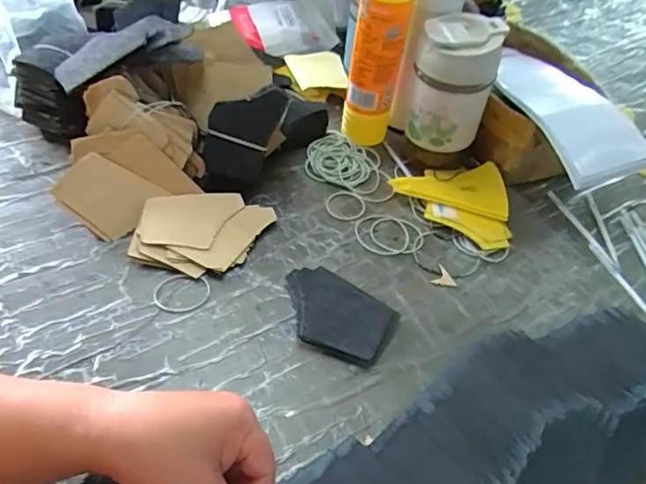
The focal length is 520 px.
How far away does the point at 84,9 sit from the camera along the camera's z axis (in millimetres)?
714

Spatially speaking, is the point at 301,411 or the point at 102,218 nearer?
the point at 301,411

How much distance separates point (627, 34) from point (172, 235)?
0.794 m

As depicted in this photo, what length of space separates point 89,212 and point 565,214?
48.8 centimetres

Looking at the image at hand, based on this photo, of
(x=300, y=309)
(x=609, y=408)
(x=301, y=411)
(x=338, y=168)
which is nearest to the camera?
(x=609, y=408)

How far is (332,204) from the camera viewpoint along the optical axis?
0.555 metres

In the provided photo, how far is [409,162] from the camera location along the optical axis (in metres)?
0.600

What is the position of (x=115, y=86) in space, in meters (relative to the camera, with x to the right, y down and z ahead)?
(-0.196, -0.147, 0.494)

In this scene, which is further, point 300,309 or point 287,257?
point 287,257

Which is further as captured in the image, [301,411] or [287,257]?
[287,257]

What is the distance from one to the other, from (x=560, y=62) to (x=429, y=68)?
0.729ft

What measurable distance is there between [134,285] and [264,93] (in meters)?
0.222

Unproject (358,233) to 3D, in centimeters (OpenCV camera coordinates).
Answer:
(3.5, -0.8, 52.5)

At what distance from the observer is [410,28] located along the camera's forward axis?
54.0 centimetres

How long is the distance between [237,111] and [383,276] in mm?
216

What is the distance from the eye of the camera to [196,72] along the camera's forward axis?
567mm

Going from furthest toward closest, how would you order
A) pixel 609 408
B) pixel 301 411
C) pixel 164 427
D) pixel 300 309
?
pixel 300 309, pixel 301 411, pixel 609 408, pixel 164 427

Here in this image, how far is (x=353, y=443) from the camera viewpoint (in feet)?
1.246

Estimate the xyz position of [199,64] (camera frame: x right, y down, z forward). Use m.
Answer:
(-0.132, -0.189, 0.559)

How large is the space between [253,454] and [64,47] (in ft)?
1.577

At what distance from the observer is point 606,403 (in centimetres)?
35.8

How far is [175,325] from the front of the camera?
0.442 m

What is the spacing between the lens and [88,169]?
0.488 meters
